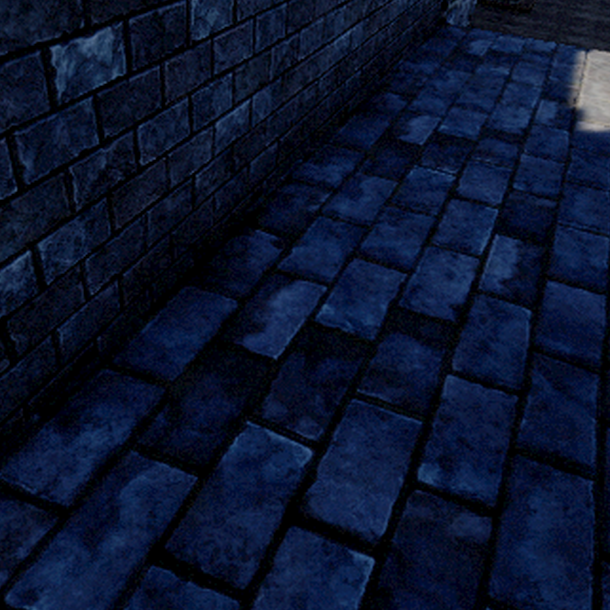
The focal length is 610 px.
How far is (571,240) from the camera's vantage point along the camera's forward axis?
2964mm

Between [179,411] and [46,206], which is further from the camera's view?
[179,411]

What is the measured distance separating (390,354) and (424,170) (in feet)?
5.14

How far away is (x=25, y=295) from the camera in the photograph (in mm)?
1617

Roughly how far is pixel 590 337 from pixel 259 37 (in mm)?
1755

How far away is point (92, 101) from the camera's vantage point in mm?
1660

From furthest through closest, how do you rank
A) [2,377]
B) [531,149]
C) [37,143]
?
[531,149], [2,377], [37,143]

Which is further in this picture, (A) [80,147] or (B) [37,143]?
(A) [80,147]

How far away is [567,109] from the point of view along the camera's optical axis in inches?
177

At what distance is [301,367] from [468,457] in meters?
0.63

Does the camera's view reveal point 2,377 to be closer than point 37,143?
No

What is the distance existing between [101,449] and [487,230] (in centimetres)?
206

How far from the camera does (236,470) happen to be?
172 centimetres

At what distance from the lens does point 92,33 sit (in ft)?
5.21

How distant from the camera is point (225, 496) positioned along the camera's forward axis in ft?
5.41

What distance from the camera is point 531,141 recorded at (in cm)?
393

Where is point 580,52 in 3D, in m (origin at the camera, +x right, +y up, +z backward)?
(2.42, 2.20, -5.66)

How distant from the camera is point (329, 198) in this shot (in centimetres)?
312

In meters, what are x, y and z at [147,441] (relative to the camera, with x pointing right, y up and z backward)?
(-0.48, -0.42, -1.79)

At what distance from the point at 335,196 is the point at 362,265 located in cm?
60

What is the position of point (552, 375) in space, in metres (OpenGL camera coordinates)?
(0.87, -0.26, -2.19)

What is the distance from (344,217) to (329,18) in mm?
1056

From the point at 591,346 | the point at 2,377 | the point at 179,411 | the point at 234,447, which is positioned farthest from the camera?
the point at 591,346
